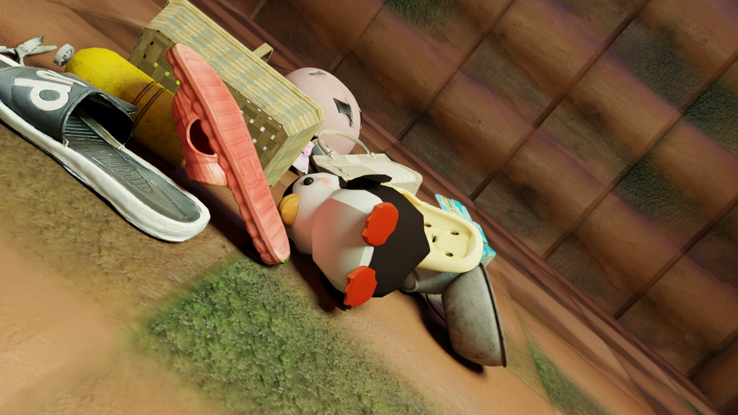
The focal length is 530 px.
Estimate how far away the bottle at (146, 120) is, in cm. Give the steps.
Opposite edges: (65, 67), (182, 153)
Physical span ≈ 16.2 cm
Span in the image = √((182 - 65)² + (153 - 67)²) = 145 px
Depth = focal length × physical span / span in the image = 530 × 16.2 / 145 = 59.2 cm
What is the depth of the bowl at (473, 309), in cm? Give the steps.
Opposite edges: (479, 264), (503, 367)
Physical span ≈ 14.7 cm
Span in the image = √((503 - 479)² + (367 - 264)²) = 106 px
Depth = focal length × physical span / span in the image = 530 × 14.7 / 106 = 73.5 cm
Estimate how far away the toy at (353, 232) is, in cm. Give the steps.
Opposite edges: (302, 176), (398, 288)
Physical span ≈ 17.9 cm
Span in the image = √((398 - 302)² + (288 - 176)²) = 148 px
Depth = focal length × physical span / span in the image = 530 × 17.9 / 148 = 64.1 cm
